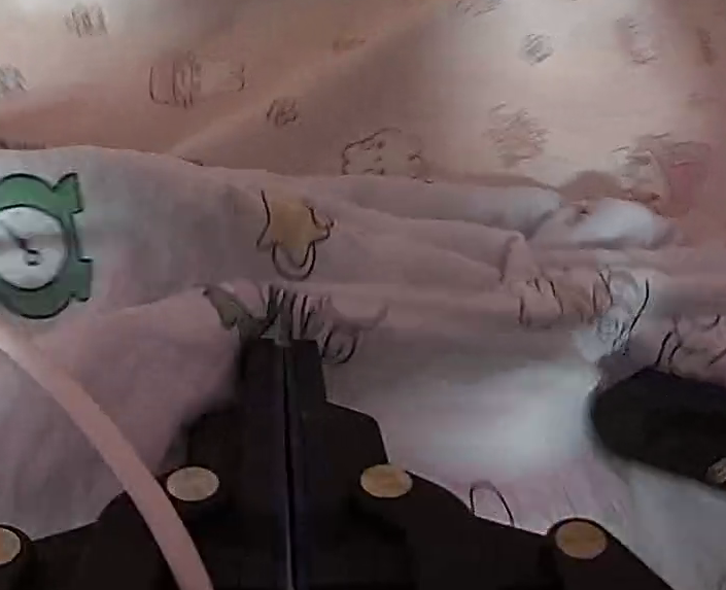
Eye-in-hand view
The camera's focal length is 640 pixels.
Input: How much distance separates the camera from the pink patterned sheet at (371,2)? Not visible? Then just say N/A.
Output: That's 0.18 meters.
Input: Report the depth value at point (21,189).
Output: Roughly 0.12 meters from the viewpoint.
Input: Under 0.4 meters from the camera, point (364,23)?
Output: Yes.
